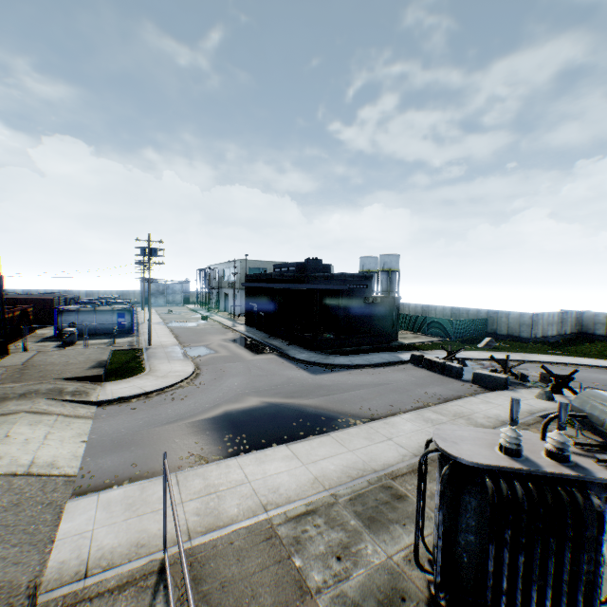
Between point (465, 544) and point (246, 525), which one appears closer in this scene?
point (465, 544)

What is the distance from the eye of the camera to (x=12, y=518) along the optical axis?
708 centimetres

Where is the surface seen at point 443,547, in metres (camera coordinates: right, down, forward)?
(2.59, 4.52, 5.62)

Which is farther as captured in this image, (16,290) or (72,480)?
(16,290)

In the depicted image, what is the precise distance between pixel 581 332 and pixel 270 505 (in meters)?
48.5

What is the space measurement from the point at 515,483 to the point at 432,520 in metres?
3.87

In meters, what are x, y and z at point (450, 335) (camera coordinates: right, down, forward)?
(17.02, 3.67, 35.03)

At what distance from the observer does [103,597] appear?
5582 millimetres

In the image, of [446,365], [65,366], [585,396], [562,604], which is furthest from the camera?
[446,365]

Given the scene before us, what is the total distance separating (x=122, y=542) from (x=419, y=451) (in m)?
9.11

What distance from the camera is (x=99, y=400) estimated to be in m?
14.7

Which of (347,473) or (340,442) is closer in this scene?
(347,473)

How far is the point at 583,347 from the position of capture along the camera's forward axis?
3088 cm

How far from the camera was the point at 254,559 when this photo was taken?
253 inches

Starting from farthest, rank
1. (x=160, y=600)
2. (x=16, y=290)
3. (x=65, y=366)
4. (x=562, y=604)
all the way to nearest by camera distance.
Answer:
(x=16, y=290), (x=65, y=366), (x=160, y=600), (x=562, y=604)

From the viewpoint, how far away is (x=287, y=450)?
420 inches

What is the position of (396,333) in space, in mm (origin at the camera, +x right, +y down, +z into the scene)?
(10273, 3285, 33375)

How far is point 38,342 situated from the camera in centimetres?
2745

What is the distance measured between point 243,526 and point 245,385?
10.9 m

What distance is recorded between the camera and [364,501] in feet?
27.1

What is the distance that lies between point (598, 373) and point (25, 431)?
34339 millimetres

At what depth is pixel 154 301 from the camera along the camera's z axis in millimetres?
77312

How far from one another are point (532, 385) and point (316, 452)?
1676cm
